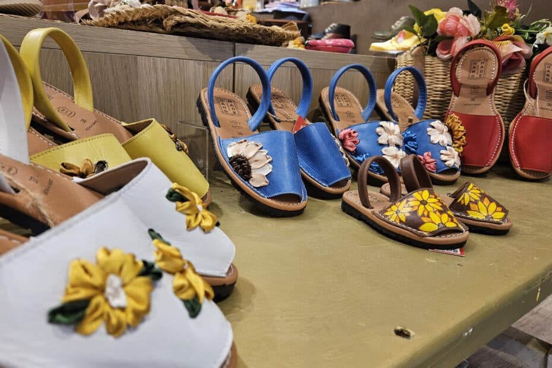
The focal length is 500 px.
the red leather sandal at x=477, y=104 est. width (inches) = 2.9
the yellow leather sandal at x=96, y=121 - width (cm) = 7.8
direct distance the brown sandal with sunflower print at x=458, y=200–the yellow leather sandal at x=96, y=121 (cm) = 42.9
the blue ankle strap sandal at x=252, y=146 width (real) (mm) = 90
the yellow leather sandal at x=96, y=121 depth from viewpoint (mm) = 574
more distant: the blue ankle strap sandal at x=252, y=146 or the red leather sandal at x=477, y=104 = red leather sandal
